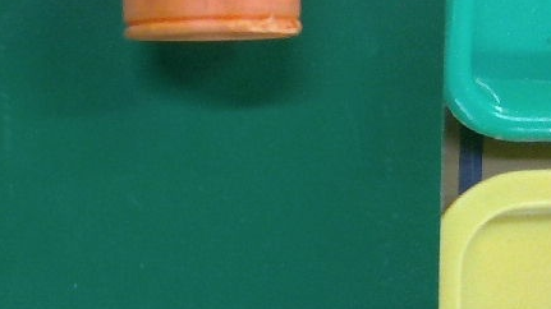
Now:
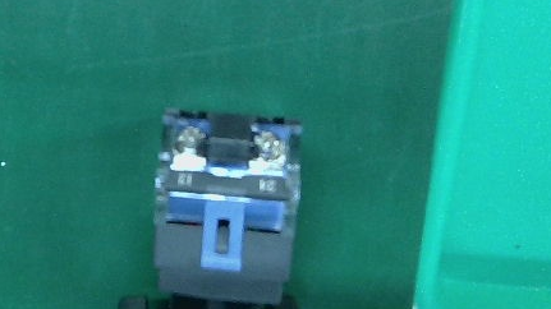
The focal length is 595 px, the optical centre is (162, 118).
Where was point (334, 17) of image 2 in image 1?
out of view
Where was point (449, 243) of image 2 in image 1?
[480, 41]
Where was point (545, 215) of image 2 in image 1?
out of view
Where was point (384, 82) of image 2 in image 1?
out of view
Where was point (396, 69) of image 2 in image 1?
out of view
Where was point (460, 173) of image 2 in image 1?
out of view
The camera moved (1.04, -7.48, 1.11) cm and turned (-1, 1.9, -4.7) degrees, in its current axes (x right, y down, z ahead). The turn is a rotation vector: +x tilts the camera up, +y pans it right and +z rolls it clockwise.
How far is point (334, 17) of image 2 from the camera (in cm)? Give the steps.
Same point in image 1: out of view, so can't triangulate
Estimated depth ≈ 15.3 cm
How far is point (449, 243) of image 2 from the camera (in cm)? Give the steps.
Same point in image 1: (480, 41)
Lens distortion: small
Without the rotation = (480, 41) rotated by (1, -1.9, 4.7) degrees = (461, 57)
Shift in y = 57 − 243 = -186 px
Pixels from centre = 57 − 118 = -61 px
Depth = (focal length × move down − pixels from centre × move ahead) ÷ shift = (595 × (-7.48) − (-61) × 1.11) ÷ (-186) = (-4450.6 − (-67.71)) ÷ (-186) = -4382.89 ÷ (-186) = 23.6 cm
